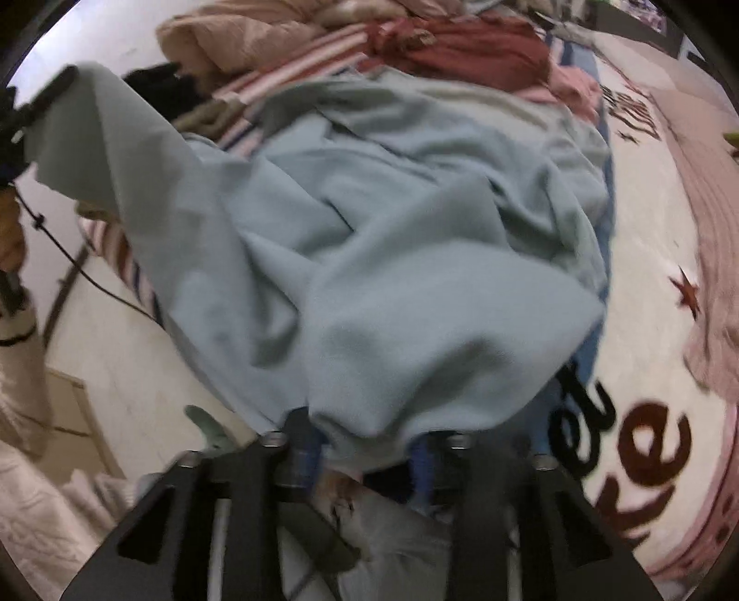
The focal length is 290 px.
[request] Say the depth of the surface at 572,420. Answer in a sentence.
[reply] That's 0.111 metres.
[request] Say the depth of the surface at 210,231. Answer in a sentence.
[reply] That's 0.145 metres.
[request] Say the depth of the surface at 488,450. Answer in a sentence.
[reply] That's 0.069 metres.
[request] Say the depth of the surface at 202,194. Answer in a sentence.
[reply] That's 0.143 metres.
[request] Say the depth of the surface at 384,187. Answer in a sentence.
[reply] That's 0.161 metres.
[request] Say the depth of the surface at 602,382. Answer in a sentence.
[reply] That's 0.114 metres.
[request] Compute the depth of the surface at 430,127 in camera coordinates. Tell me briefly.
[reply] Roughly 0.181 metres.
